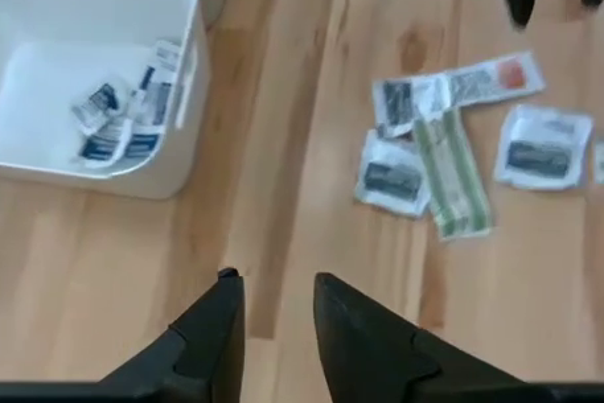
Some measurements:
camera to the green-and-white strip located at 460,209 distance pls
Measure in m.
Approx. 0.280 metres.
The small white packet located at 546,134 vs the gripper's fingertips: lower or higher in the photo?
Higher.
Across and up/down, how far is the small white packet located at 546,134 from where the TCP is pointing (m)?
0.192 metres to the right, 0.014 metres up.
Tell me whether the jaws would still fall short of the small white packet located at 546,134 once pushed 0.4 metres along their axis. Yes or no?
No.
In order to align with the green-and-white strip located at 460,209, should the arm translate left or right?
Right.
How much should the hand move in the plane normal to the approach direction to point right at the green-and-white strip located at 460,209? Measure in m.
0.133 metres to the right, 0.033 metres down.
